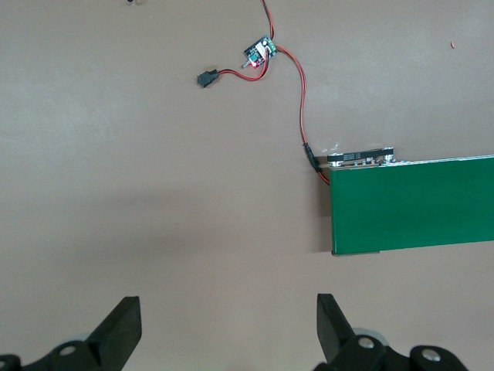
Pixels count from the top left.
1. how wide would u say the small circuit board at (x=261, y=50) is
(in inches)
1.3 inches
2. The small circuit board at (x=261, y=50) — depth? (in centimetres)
51.3 centimetres
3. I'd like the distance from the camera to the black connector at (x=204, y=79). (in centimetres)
52.2 centimetres
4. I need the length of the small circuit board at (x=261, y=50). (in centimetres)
6.5 centimetres
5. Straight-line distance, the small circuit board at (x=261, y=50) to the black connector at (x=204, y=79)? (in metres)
0.109 metres
